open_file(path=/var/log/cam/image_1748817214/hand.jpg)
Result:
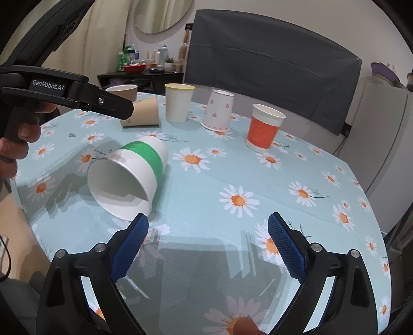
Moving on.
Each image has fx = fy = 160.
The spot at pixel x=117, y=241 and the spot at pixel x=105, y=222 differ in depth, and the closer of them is the spot at pixel x=117, y=241.
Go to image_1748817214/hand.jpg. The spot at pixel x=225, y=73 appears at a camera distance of 35.1 in.
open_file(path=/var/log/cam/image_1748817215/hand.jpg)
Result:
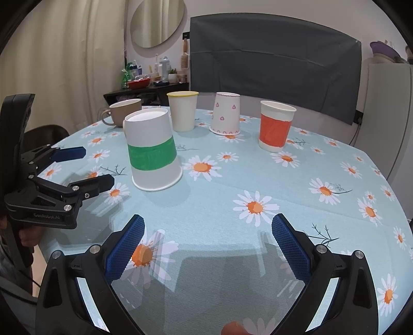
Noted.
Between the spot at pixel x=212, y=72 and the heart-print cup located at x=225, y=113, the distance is 31.7 in.
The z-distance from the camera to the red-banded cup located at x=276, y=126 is 10.1 in.
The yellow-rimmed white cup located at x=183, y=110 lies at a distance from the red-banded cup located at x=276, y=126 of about 7.7 in.
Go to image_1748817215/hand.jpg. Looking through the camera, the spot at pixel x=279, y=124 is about 9.9 in away.
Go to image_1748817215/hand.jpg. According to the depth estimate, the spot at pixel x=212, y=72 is 36.3 in from the camera.
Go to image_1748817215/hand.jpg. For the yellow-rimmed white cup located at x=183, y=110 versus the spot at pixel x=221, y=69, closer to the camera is the yellow-rimmed white cup located at x=183, y=110.
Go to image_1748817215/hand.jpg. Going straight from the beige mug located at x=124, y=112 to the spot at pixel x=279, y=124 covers 15.0 in.
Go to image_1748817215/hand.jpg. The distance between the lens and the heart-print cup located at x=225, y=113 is 12.8 in.
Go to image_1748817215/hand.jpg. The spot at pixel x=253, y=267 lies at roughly 4.6 in from the camera.
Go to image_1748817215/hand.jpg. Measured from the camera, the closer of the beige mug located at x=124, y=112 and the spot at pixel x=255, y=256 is the spot at pixel x=255, y=256.
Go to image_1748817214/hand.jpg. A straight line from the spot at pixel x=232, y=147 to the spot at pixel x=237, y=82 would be 31.5 in long.
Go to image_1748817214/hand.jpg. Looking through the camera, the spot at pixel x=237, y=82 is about 35.3 in away.
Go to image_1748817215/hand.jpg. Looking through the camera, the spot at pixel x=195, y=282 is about 4.2 in away.
